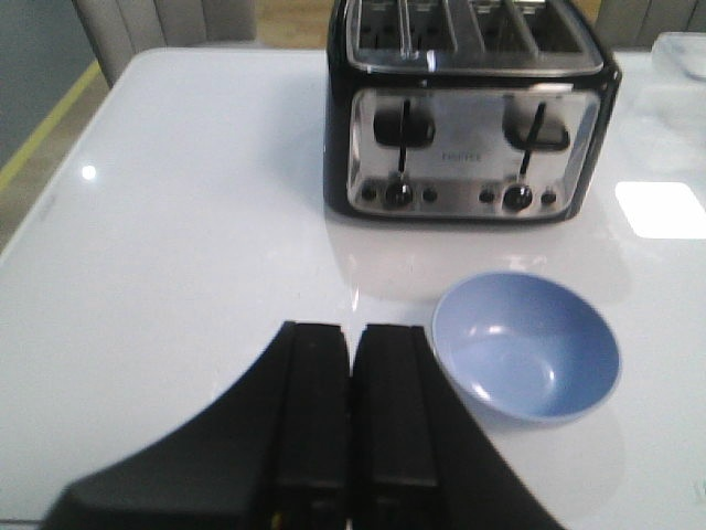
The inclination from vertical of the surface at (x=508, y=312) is 31°.
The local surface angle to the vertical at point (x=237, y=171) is 90°.
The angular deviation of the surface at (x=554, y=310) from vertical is 24°.
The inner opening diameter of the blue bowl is 12.2 centimeters.
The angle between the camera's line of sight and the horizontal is 47°.
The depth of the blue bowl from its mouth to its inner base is 5.0 centimeters.
